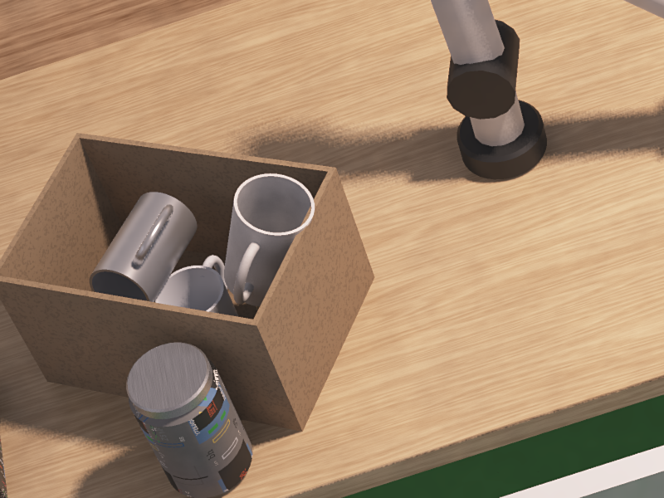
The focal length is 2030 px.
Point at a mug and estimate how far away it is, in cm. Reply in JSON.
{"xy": [145, 248], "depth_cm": 197.4}
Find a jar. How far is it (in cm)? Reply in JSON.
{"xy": [188, 420], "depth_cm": 188.1}
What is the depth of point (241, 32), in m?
2.41
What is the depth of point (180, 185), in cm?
210.3
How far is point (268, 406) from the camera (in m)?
1.99
